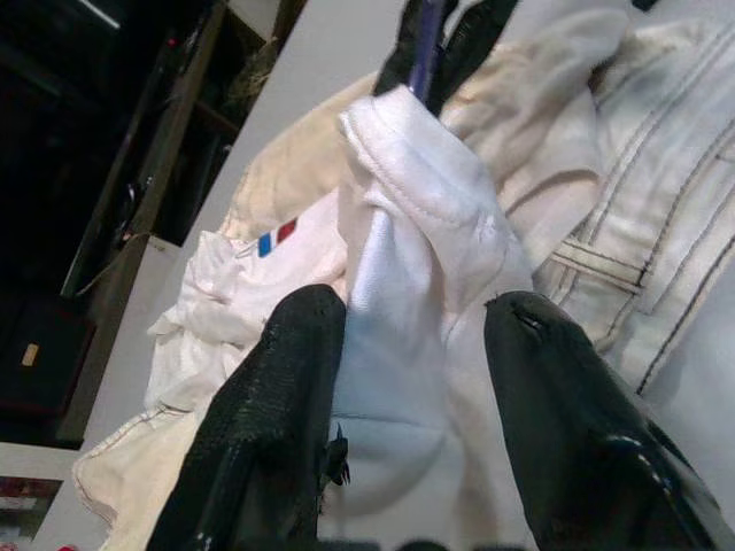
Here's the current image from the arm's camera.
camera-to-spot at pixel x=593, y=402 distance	6 centimetres.
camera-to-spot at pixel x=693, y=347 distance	20 centimetres.
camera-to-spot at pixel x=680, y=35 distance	24 centimetres.
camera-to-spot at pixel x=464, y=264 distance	12 centimetres.
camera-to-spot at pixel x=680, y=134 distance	20 centimetres.
